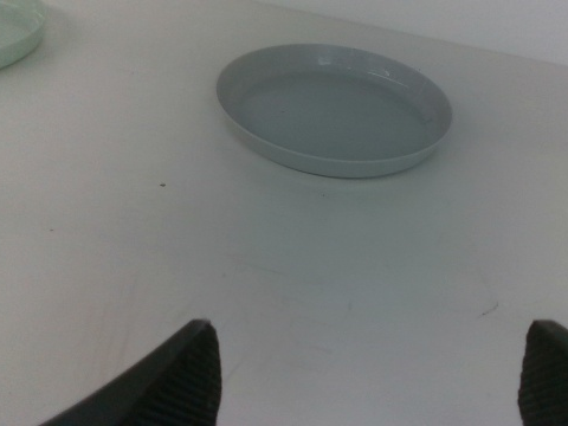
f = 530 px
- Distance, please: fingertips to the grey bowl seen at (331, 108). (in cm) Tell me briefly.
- roughly 34.2 cm
